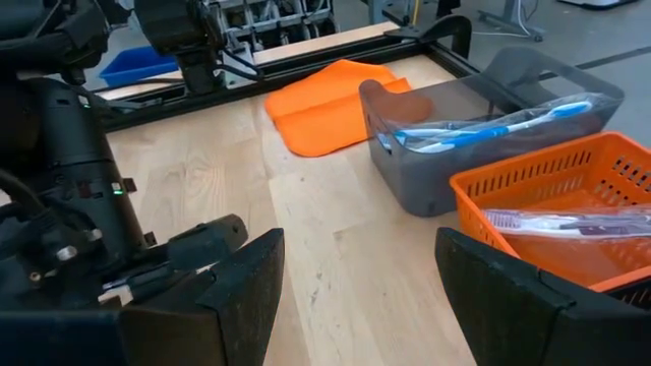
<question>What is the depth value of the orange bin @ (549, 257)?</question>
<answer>9.8 inches</answer>
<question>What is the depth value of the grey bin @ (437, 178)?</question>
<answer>10.4 inches</answer>
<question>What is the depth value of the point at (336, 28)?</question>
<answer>80.5 inches</answer>
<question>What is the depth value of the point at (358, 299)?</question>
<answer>9.9 inches</answer>
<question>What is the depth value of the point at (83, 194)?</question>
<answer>7.3 inches</answer>
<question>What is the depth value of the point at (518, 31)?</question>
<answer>98.2 inches</answer>
